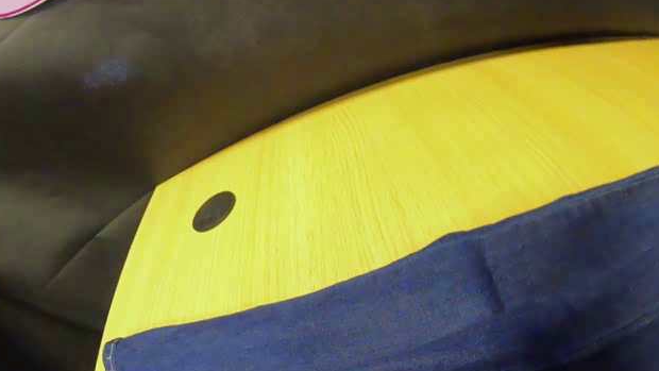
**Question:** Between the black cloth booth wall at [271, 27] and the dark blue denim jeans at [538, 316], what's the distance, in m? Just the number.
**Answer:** 0.360

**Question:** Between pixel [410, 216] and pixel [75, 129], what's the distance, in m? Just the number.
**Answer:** 0.415

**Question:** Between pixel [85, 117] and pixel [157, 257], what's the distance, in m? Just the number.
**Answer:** 0.228

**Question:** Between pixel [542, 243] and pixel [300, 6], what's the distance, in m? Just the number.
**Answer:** 0.322

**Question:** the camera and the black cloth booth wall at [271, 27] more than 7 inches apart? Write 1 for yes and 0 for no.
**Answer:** 1

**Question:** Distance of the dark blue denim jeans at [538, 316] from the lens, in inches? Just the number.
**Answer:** 5.0

